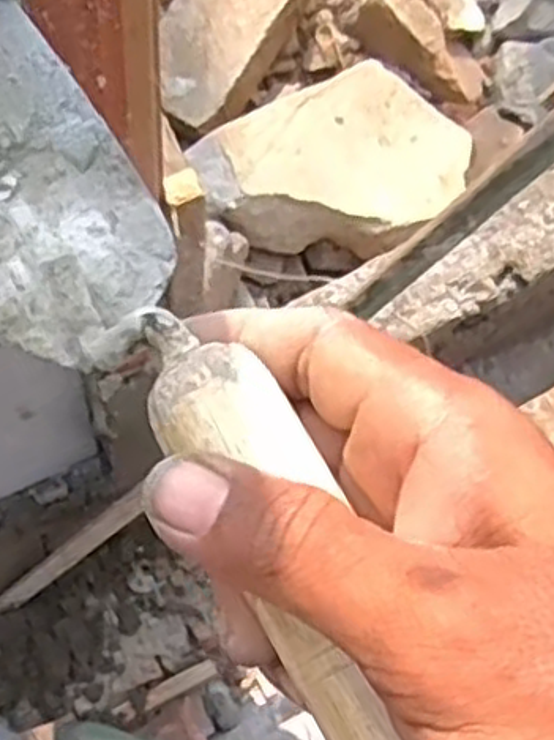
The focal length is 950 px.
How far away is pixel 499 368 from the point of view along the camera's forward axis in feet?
3.111

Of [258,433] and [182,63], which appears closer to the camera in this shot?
[258,433]

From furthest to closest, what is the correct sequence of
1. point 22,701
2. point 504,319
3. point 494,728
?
point 504,319 > point 22,701 > point 494,728

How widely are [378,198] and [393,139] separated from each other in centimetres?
6.3

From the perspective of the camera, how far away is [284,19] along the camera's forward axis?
3.427 ft

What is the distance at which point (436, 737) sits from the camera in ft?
0.559

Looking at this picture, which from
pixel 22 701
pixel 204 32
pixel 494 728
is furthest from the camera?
pixel 204 32

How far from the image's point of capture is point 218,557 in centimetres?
19.8

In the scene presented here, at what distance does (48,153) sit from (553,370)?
2.423 feet

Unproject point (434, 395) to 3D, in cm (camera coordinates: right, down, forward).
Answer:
(3.3, 0.6, 21.0)

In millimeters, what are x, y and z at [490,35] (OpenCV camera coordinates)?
(222, -348, 1103)

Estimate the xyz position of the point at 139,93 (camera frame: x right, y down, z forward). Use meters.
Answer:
(-0.055, -0.107, 0.390)

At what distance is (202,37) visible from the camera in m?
1.026

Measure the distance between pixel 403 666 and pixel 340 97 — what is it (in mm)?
854

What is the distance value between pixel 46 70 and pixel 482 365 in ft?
2.273

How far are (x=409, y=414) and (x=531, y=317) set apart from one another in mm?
722

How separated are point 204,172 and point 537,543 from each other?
766 mm

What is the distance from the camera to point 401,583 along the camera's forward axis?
176mm

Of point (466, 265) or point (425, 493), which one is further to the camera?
point (466, 265)

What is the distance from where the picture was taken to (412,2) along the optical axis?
1080mm

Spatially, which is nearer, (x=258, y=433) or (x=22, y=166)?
(x=258, y=433)

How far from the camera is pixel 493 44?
3.630ft

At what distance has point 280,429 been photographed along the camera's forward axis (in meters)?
0.227
